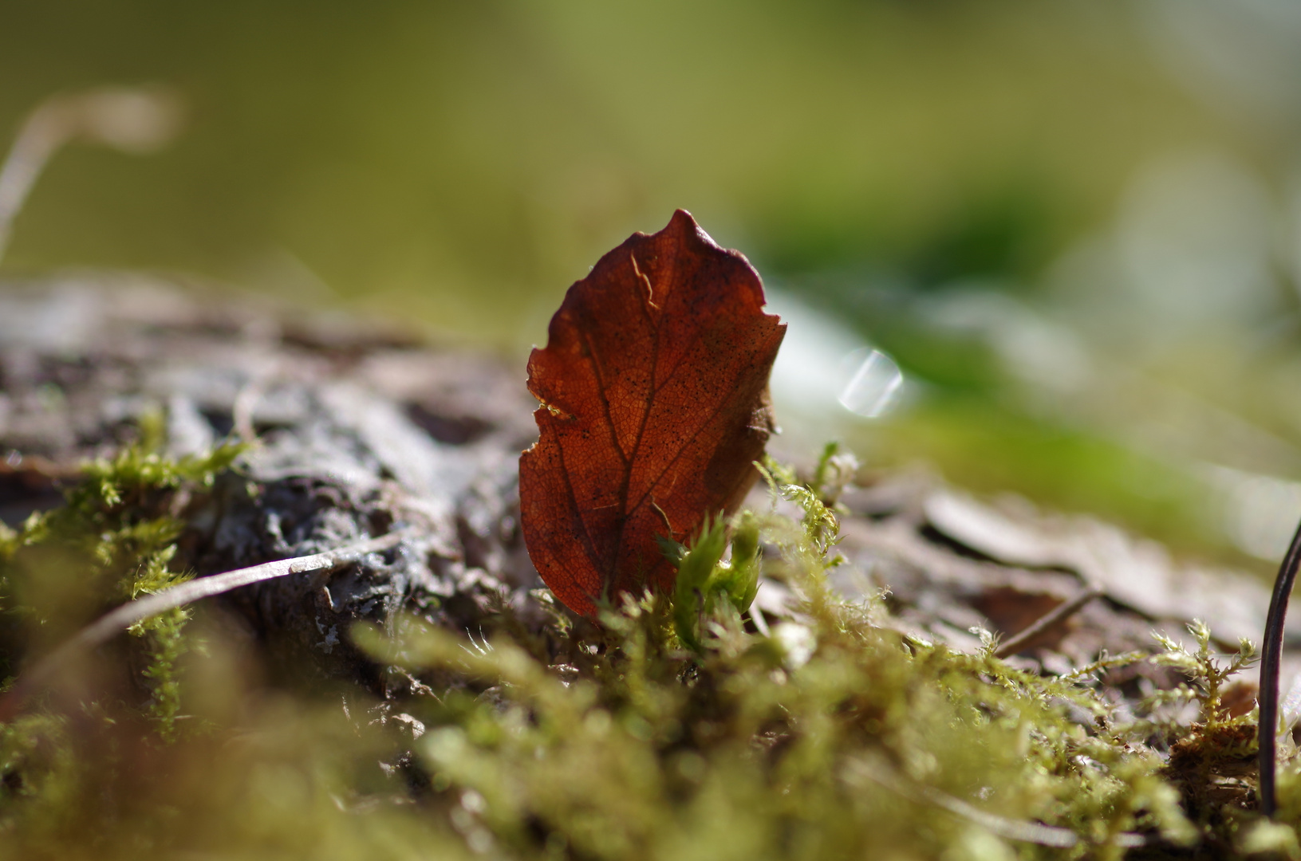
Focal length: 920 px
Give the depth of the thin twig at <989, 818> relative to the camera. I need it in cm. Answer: ~5.5 cm
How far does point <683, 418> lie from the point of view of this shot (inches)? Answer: ~2.9 in
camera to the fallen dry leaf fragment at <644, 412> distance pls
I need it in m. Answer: ~0.072 m
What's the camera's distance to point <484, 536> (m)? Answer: ~0.091 m
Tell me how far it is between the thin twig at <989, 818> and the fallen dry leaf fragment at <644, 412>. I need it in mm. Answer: ~36 mm
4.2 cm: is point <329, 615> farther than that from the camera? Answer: yes
